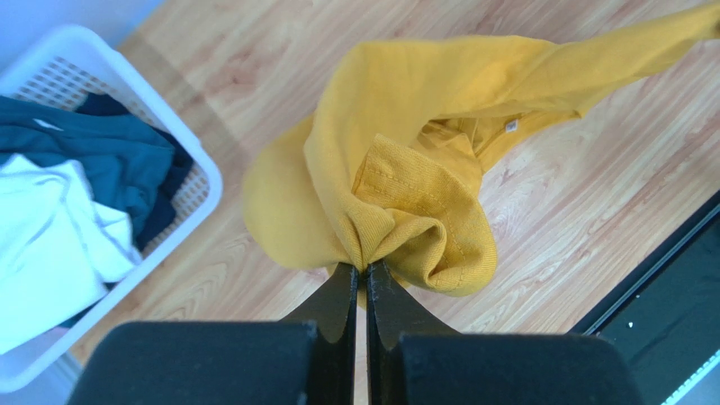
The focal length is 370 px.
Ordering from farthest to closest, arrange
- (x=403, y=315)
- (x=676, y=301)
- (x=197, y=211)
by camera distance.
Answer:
(x=676, y=301) → (x=197, y=211) → (x=403, y=315)

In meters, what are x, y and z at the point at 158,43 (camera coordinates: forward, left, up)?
(0.500, 0.285, 0.226)

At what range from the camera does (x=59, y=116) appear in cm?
44.1

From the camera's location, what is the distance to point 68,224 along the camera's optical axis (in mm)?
418

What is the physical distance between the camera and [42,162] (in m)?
0.432

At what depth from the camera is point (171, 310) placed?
0.494m

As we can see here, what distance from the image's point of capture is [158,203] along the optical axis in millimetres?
469

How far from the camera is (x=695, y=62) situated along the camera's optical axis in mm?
475

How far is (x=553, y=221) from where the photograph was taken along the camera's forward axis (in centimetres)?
47.9

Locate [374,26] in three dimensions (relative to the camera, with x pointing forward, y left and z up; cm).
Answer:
(49.0, -1.3, 24.2)

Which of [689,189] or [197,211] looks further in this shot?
[689,189]

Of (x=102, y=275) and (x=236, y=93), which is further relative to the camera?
(x=236, y=93)

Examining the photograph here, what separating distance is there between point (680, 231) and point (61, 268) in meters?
0.764

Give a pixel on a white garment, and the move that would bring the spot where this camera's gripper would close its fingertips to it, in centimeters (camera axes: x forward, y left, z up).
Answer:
(42, 244), offset (26.0, 36.5, -2.5)

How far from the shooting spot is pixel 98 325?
1.631ft

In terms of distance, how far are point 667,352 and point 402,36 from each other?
540 mm

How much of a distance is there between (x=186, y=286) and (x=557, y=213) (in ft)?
1.662

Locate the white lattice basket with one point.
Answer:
(198,181)

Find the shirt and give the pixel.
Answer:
(397, 211)

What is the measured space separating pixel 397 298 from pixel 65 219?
483 millimetres
